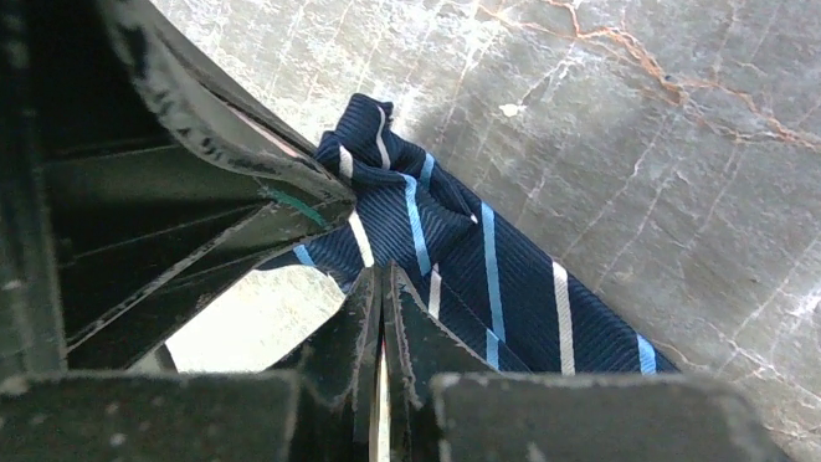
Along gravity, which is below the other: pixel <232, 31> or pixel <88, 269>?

pixel <232, 31>

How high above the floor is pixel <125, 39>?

about 116 mm

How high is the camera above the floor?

about 142 mm

